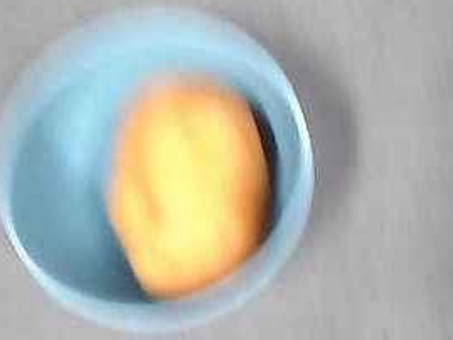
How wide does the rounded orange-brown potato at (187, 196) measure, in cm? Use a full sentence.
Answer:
The rounded orange-brown potato at (187, 196) is approximately 6.3 centimetres in width.
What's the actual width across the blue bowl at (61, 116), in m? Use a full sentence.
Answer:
In reality, the blue bowl at (61, 116) is 0.119 metres wide.
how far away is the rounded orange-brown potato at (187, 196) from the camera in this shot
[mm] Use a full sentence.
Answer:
The rounded orange-brown potato at (187, 196) lies at roughly 279 millimetres from the camera.
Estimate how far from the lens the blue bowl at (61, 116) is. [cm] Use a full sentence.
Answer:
The z-distance from the camera to the blue bowl at (61, 116) is 31.8 centimetres.
